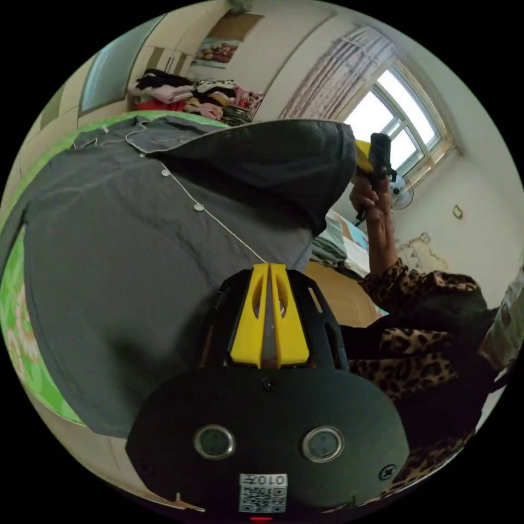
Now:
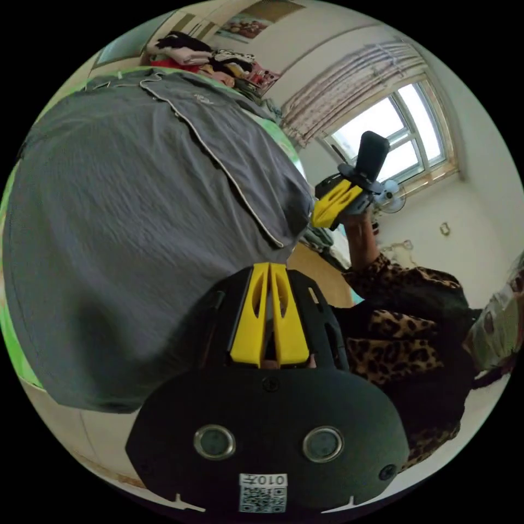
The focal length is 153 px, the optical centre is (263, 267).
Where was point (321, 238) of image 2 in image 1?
[334, 253]
